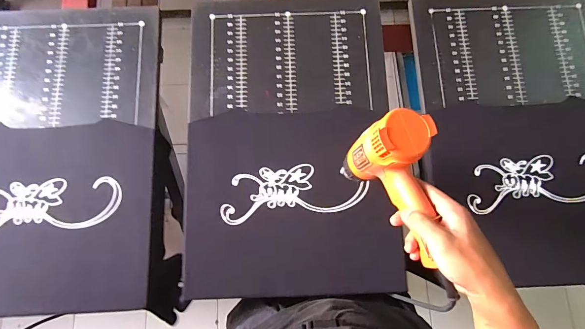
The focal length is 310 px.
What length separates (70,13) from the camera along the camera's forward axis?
0.63 metres

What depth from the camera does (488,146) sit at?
610 millimetres

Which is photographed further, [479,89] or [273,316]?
[479,89]

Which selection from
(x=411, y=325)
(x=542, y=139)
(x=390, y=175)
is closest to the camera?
(x=390, y=175)

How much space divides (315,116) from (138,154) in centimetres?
35.2

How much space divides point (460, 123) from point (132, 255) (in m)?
0.67

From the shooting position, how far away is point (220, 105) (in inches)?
24.23

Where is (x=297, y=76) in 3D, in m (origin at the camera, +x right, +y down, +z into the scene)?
(0.010, -0.182, 0.627)

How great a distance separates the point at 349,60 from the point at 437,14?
0.23 meters

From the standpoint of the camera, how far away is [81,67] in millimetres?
627

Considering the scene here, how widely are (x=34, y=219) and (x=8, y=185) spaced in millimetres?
90

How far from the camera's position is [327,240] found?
1.881 feet

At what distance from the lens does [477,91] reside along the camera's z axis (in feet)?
2.06

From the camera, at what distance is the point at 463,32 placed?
65.3 centimetres

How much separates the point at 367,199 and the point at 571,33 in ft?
1.91

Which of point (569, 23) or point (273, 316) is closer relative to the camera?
point (273, 316)

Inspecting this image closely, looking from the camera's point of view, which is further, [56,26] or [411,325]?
[56,26]

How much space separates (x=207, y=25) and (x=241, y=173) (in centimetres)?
32.6

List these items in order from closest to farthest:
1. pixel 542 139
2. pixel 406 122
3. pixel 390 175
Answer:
pixel 406 122 → pixel 390 175 → pixel 542 139

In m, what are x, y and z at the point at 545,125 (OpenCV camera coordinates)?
(0.512, -0.079, 0.620)

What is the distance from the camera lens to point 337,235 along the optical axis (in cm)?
57.3

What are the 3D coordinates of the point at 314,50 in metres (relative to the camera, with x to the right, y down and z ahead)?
(0.045, -0.239, 0.638)

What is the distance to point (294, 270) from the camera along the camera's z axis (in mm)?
568
